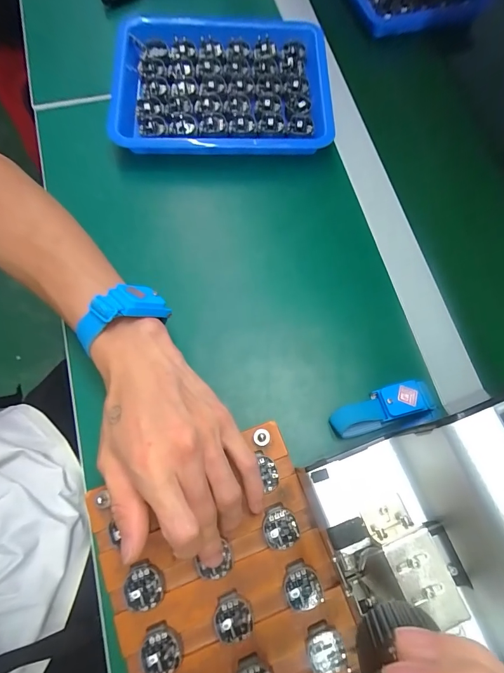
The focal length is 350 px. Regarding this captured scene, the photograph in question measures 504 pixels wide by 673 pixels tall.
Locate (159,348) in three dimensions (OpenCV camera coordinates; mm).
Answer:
(-65, 10, 250)

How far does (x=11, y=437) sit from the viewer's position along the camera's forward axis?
1.463 feet

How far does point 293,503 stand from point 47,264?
25.1 cm

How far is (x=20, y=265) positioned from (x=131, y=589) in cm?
24.6

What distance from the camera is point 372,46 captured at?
488 millimetres

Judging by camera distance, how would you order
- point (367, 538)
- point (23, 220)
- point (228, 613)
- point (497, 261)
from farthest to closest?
point (497, 261) → point (23, 220) → point (228, 613) → point (367, 538)

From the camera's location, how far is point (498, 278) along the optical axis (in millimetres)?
1064

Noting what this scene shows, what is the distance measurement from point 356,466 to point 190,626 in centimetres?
15.7

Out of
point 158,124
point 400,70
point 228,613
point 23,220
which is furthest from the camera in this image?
point 400,70

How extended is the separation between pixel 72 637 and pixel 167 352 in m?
0.374

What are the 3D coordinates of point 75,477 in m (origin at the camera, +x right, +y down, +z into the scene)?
(-0.233, 0.188, 0.463)

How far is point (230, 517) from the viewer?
219mm

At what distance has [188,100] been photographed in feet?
1.268

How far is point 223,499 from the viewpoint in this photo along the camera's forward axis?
8.23 inches

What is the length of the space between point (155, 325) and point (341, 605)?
9.20 inches

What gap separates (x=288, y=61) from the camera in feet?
1.325

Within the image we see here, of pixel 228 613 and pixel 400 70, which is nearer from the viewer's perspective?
pixel 228 613

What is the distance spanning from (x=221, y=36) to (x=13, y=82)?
1.029 m

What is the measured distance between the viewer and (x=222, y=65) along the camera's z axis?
0.410 meters

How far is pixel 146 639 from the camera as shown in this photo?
0.709 feet

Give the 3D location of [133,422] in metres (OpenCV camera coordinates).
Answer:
(-0.071, 0.053, 0.212)

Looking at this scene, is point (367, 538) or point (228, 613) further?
point (228, 613)

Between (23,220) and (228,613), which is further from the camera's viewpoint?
(23,220)
